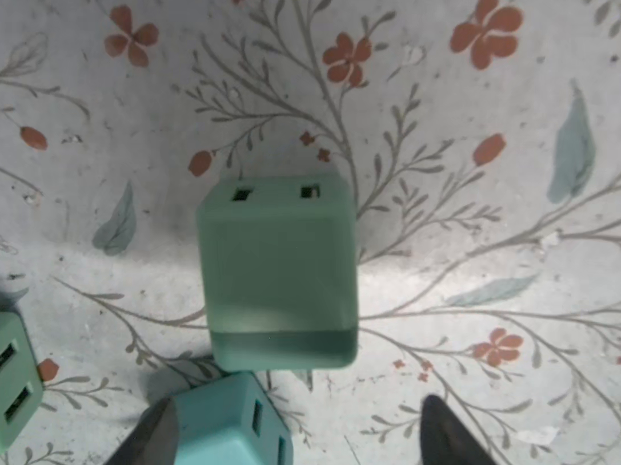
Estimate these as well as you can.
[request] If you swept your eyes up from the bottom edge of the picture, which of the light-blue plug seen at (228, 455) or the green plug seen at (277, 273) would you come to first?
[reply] the light-blue plug
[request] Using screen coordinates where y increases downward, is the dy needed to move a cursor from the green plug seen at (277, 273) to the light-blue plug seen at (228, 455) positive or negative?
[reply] positive
